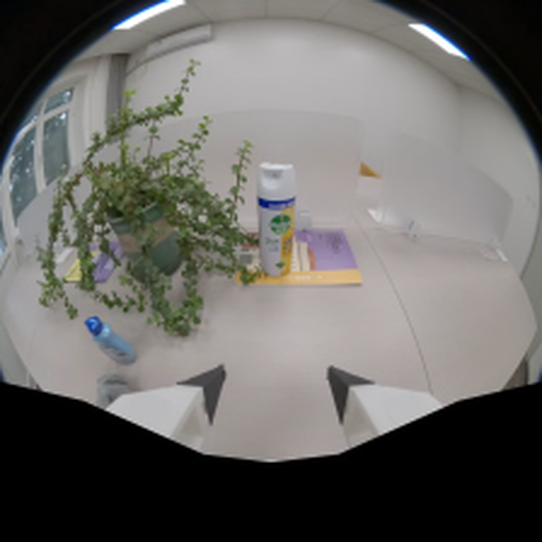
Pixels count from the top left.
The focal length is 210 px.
Q: I'm curious how wide the white spray can is. (Unit: inches) A rough figure will do.
A: Approx. 2 in.
Q: How far is the large leafy potted plant from where the picture was taken? (Unit: inches) A rough figure will do.
A: Approx. 13 in.
Q: What is the true 3D distance from the small blue bottle at (114, 347) to the large leafy potted plant at (160, 209)? (Unit: inches) A rough figure will do.
A: Approx. 10 in.
Q: From the camera, how far is the small blue bottle at (114, 347)? (Unit: inches) A rough figure will do.
A: Approx. 9 in.
